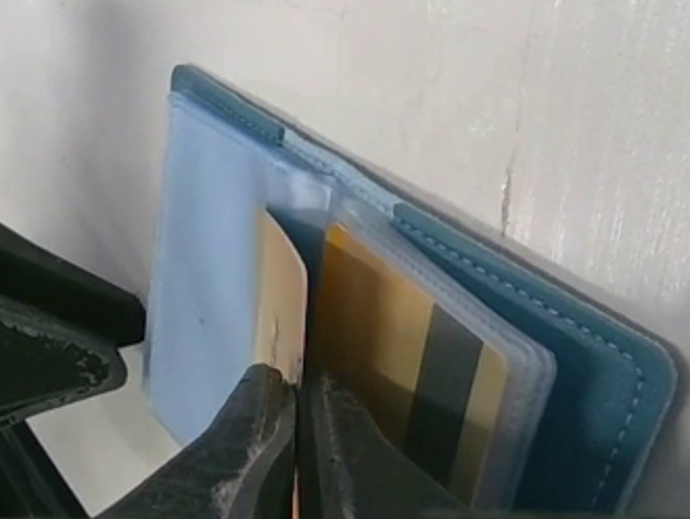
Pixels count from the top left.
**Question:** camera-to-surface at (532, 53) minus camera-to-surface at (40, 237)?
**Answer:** -22.4 cm

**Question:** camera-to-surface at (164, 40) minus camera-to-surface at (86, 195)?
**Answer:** -6.6 cm

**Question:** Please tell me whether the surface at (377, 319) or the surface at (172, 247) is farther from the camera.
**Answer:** the surface at (172, 247)

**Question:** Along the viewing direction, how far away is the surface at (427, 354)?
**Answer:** 13.8 cm

